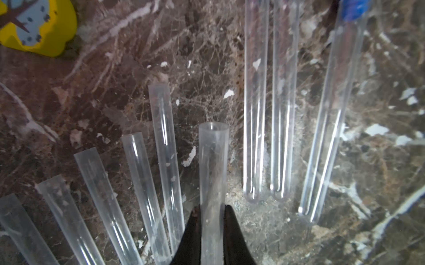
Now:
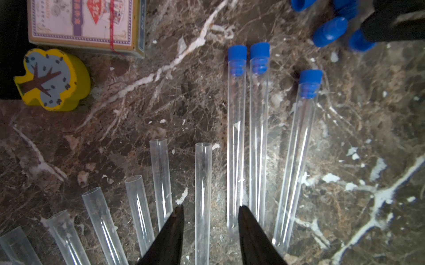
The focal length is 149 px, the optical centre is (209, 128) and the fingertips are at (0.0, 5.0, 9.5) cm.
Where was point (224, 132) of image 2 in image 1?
[239, 75]
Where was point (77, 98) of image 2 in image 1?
[61, 39]
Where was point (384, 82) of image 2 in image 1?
out of view
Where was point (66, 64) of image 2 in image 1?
out of view
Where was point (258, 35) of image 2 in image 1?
out of view
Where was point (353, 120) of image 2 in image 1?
[412, 50]
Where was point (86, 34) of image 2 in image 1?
out of view
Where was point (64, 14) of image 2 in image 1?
out of view
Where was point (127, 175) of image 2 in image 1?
[124, 132]
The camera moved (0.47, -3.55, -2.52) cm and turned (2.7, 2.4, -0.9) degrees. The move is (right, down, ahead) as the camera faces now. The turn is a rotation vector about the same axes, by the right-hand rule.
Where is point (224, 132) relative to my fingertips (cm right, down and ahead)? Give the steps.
In image 1: (239, 75)
Lens distortion: small
Corrected for the turn = (239, 75) rotated by (-2.7, -2.4, 0.9) degrees = (233, 84)
Parallax in y = 84 - 132 = -48 px
Pixels from centre = 84 - 128 = -44 px
Depth = (focal length * move down - pixels from centre * move ahead) / parallax = (149 * (-3.55) - (-44) * (-2.52)) / (-48) = (-528.95 - 110.88) / (-48) = -639.83 / (-48) = 13.3 cm
Right of the camera = (x - centre x) * depth / focal length = (224 - 209) * 13.3 / 149 = 1.3 cm
Down from the camera = (y - centre y) * depth / focal length = (132 - 128) * 13.3 / 149 = 0.4 cm
Offset = (right, down, depth) - fingertips = (1.3, 0.4, 13.3) - (0.0, 5.0, 9.5) = (1.3, -4.6, 3.8) cm
Between the fingers? no
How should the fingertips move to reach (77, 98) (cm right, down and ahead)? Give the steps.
In image 1: (61, 39)
Lens distortion: small
Corrected for the turn = (61, 39) rotated by (-2.7, -2.4, 0.9) degrees = (54, 42)
Parallax in y = 42 - 98 = -56 px
Pixels from centre = 42 - 128 = -86 px
Depth = (focal length * move down - pixels from centre * move ahead) / parallax = (149 * (-3.55) - (-86) * (-2.52)) / (-56) = (-528.95 - 216.72) / (-56) = -745.67 / (-56) = 13.3 cm
Right of the camera ~ -11.8 cm
Down from the camera ~ -2.5 cm
Offset = (right, down, depth) - fingertips = (-11.8, -2.5, 13.3) - (0.0, 5.0, 9.5) = (-11.8, -7.5, 3.8) cm
Between the fingers? no
